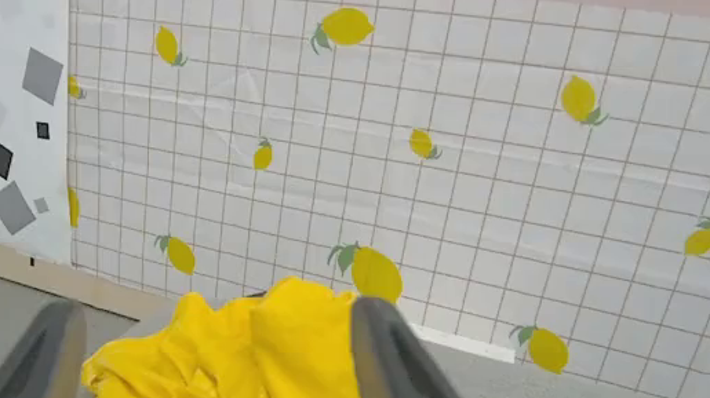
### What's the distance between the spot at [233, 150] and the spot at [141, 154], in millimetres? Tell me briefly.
The 3D distance between the spot at [233, 150] and the spot at [141, 154] comes to 171 millimetres.

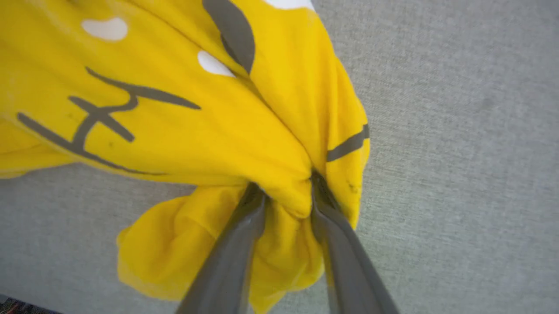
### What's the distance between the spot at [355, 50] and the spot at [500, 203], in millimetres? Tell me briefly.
The 3D distance between the spot at [355, 50] and the spot at [500, 203] comes to 103 millimetres.

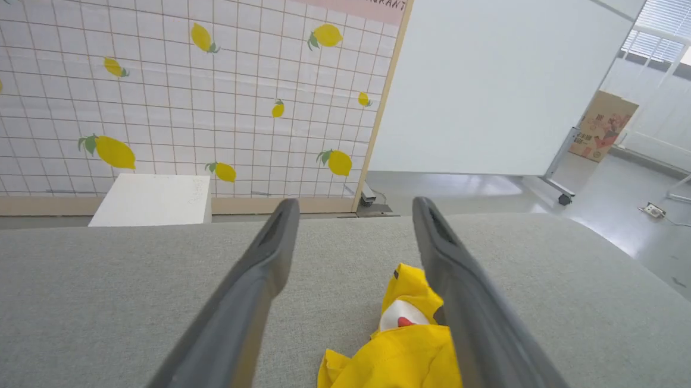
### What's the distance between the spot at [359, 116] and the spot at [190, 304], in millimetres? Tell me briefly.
The 3D distance between the spot at [359, 116] and the spot at [190, 304] comes to 688 millimetres.

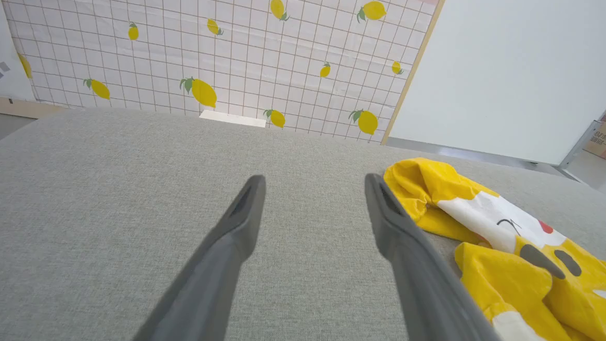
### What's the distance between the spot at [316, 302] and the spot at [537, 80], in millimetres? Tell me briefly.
The 3D distance between the spot at [316, 302] and the spot at [537, 80] comes to 1409 millimetres.

